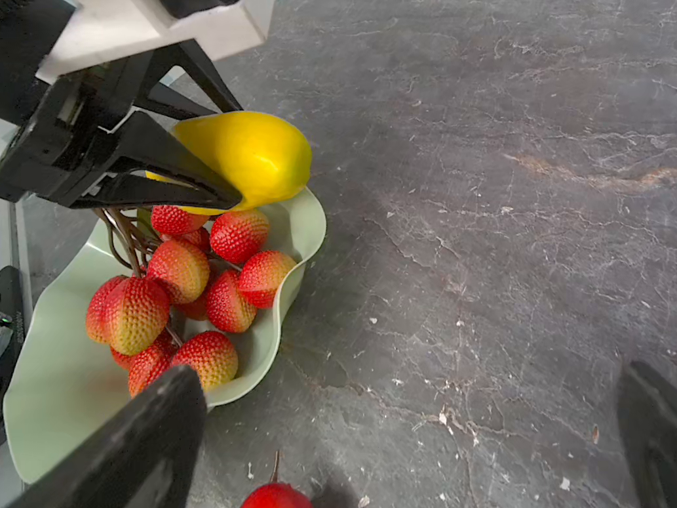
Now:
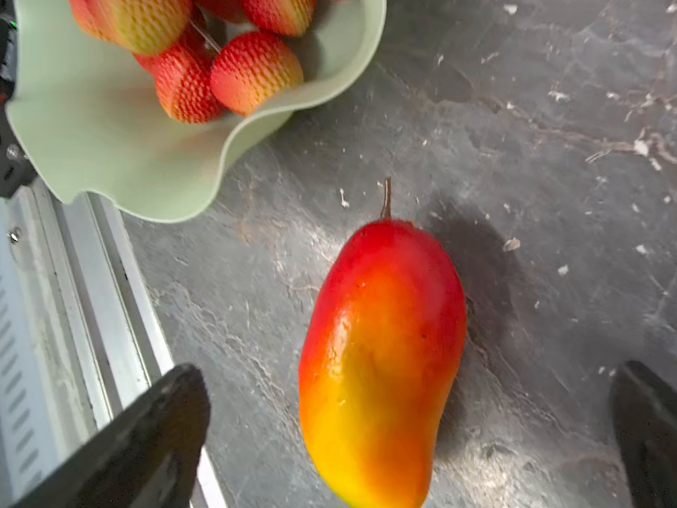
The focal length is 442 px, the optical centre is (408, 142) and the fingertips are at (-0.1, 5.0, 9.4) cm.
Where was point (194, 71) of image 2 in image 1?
[161, 363]
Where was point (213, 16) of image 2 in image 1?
[182, 317]
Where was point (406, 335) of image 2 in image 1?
out of view
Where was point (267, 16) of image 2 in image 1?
[223, 317]
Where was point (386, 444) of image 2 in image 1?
out of view
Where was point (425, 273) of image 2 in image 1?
out of view
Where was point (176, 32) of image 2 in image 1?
[154, 337]
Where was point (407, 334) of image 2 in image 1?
out of view
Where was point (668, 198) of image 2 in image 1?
[457, 455]
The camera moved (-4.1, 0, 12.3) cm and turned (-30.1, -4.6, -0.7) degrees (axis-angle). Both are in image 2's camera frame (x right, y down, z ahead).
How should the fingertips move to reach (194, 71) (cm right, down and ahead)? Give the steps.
Match in image 1: (161, 363)
Lens distortion: small, but non-square pixels can throw off triangulation
Estimated depth ≈ 19.9 cm
Right of the camera ≈ -9.7 cm
Down from the camera ≈ -3.0 cm
Offset = (right, down, depth) − fingertips = (-9.7, -3.0, 19.9) − (-0.1, 5.0, 9.4) = (-9.6, -8.0, 10.5) cm
If I closed now, would that point be between the fingertips? no
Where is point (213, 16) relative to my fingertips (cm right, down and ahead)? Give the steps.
Match in image 1: (182, 317)
Lens distortion: small, but non-square pixels can throw off triangulation
Estimated depth ≈ 22.4 cm
Right of the camera ≈ -9.9 cm
Down from the camera ≈ -6.0 cm
Offset = (right, down, depth) − fingertips = (-9.9, -6.0, 22.4) − (-0.1, 5.0, 9.4) = (-9.8, -11.0, 13.0) cm
If I closed now, would that point be between the fingertips? no
